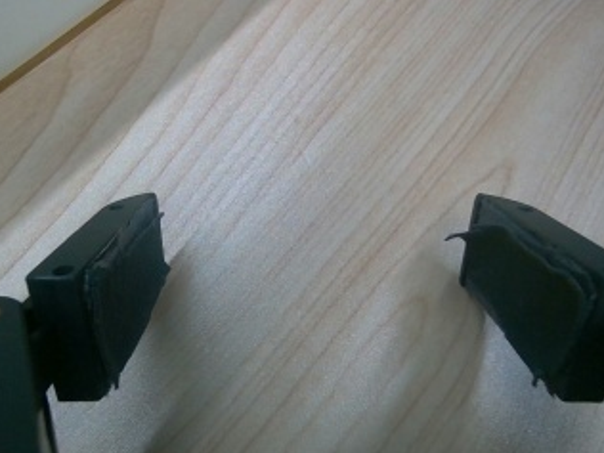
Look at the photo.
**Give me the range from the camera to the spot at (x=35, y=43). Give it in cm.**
13.0 cm.

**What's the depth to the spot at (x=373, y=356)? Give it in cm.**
9.6 cm.

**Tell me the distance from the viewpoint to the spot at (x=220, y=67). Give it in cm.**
13.2 cm.

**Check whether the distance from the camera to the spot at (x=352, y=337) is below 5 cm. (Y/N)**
N.

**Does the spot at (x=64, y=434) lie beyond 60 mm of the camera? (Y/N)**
Y.

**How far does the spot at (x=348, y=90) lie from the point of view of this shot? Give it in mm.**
130 mm.

